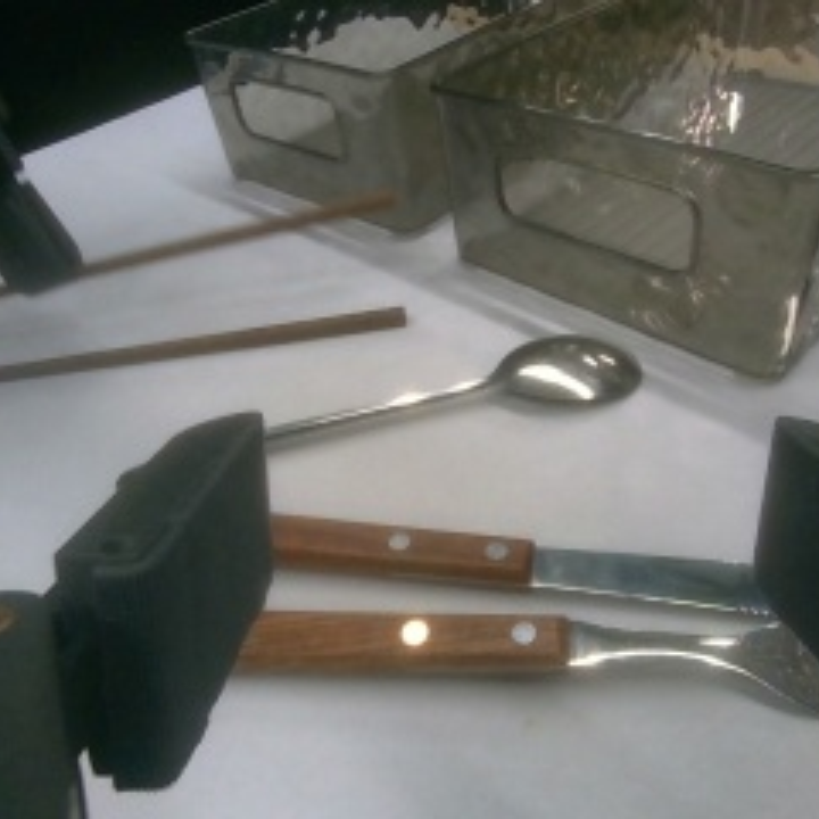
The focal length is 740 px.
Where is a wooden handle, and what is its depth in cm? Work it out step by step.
Pixel: (298, 639)
Opposite edges: (402, 615), (402, 670)
Apparent size = 670 - 615 = 55 px
Real size: about 1.3 cm
Depth = focal length * real size / apparent size = 740 * 1.3 / 55 = 17.5 cm
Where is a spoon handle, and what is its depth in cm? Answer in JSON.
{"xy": [288, 431], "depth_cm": 25.9}
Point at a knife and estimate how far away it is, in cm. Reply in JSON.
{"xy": [319, 544], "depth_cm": 21.1}
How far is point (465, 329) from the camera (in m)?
0.295
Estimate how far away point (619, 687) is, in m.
0.181
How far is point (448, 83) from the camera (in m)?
0.290
